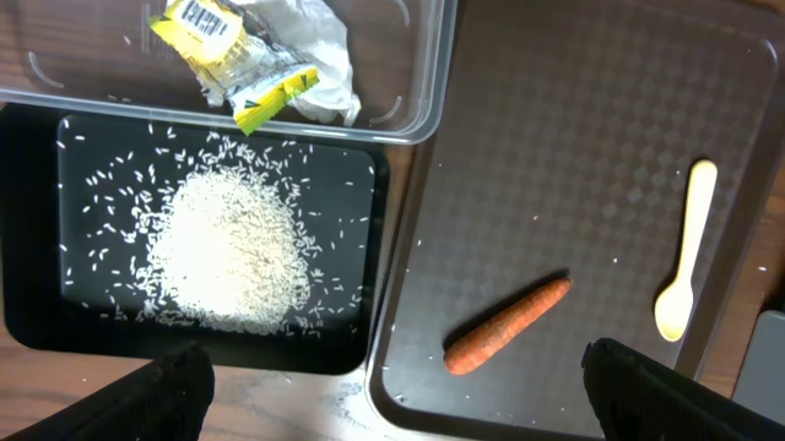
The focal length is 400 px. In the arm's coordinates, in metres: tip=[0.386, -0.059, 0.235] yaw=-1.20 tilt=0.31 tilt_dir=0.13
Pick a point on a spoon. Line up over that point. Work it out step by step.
Spoon: at (675, 300)
Going straight down, the gripper lands at: (371, 216)
Gap right in the image ~ 0.273 m
Gap up in the image ~ -0.075 m
Image right, in the arm's axes = (cos(yaw), sin(yaw)) = (cos(-1.20), sin(-1.20)) = (0.362, -0.932)
Image up, in the arm's axes = (-sin(yaw), cos(yaw)) = (0.932, 0.362)
Move = gap right * image right + gap up * image up = 0.273 * (0.362, -0.932) + (-0.075) * (0.932, 0.362) = (0.029, -0.282) m
New position = tip + move = (0.386, -0.059) + (0.029, -0.282) = (0.415, -0.341) m
Distance to move = sqrt(0.029**2 + (-0.282)**2) = 0.283 m
Lined up already (within 0.02 m)? 0.283 >= 0.02, so no
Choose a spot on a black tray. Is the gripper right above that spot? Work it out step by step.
Black tray: at (608, 90)
Going straight down, the gripper lands at: (371, 216)
Gap right in the image ~ 0.196 m
Gap up in the image ~ 0.107 m
Image right, in the arm's axes = (cos(yaw), sin(yaw)) = (cos(-1.20), sin(-1.20)) = (0.362, -0.932)
Image up, in the arm's axes = (-sin(yaw), cos(yaw)) = (0.932, 0.362)
Move = gap right * image right + gap up * image up = 0.196 * (0.362, -0.932) + 0.107 * (0.932, 0.362) = (0.171, -0.144) m
New position = tip + move = (0.386, -0.059) + (0.171, -0.144) = (0.557, -0.203) m
Distance to move = sqrt(0.171**2 + (-0.144)**2) = 0.224 m
Lined up (within 0.02 m)? 0.224 >= 0.02, so no
